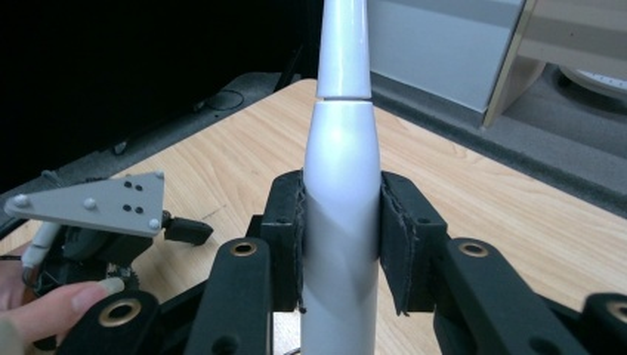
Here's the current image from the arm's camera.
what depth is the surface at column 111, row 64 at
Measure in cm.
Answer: 112.7 centimeters
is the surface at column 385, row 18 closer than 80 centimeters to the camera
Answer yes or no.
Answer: no
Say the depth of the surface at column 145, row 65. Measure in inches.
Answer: 47.8 inches
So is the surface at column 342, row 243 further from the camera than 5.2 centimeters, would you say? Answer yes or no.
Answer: yes
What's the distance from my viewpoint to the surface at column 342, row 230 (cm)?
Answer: 8.9 centimeters
